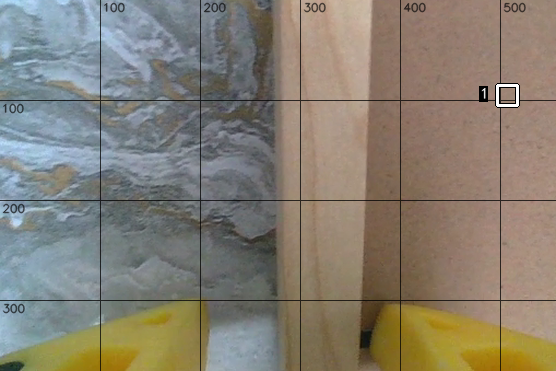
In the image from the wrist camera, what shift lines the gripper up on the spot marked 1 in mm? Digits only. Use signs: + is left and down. (-42, -47)
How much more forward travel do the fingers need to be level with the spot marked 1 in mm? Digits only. 15
